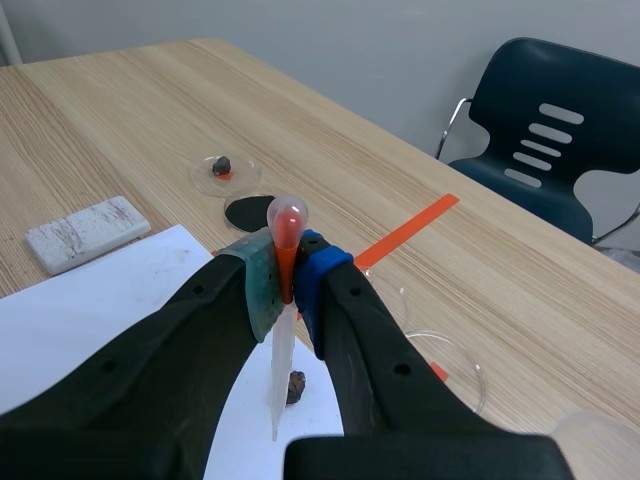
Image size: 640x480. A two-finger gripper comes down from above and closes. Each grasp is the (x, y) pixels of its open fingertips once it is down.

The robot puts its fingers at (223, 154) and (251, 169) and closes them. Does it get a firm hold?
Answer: No

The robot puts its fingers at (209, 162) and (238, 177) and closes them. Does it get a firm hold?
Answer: Yes

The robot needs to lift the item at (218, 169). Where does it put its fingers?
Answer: [[210, 166], [233, 176]]

